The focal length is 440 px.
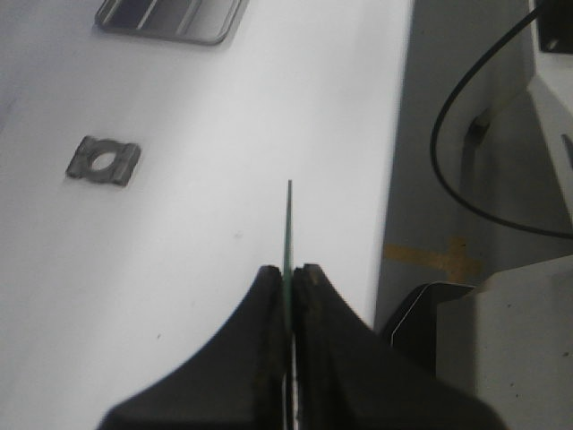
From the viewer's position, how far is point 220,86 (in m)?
0.426

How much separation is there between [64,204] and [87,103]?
110mm

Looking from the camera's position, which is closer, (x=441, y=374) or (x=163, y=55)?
(x=163, y=55)

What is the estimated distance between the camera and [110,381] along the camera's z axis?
0.979ft

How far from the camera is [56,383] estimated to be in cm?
29.9

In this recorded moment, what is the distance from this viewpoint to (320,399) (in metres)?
0.076

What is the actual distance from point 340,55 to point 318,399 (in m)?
0.405

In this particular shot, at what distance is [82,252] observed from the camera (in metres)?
0.346

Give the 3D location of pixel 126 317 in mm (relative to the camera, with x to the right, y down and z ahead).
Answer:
(-116, 88, 319)

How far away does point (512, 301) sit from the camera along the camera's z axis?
0.632 metres

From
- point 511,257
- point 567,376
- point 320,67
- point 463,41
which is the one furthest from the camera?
point 463,41

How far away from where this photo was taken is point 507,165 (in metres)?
1.224

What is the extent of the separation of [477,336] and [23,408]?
0.618m

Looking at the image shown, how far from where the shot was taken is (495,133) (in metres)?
1.277

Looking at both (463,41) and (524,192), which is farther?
(463,41)

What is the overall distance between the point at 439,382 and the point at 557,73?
1.420 feet

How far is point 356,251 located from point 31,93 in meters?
0.349

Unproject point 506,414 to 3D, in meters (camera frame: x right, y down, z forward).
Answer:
(0.278, 0.278, 0.561)

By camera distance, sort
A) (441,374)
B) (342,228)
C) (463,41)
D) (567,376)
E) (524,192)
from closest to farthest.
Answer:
(342,228)
(567,376)
(441,374)
(524,192)
(463,41)

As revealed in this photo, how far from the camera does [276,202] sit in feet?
1.181

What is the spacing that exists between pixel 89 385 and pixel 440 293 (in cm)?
79.9

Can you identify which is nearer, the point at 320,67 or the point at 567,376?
the point at 320,67

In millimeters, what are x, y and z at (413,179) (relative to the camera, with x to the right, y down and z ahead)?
(349, -43, 1217)
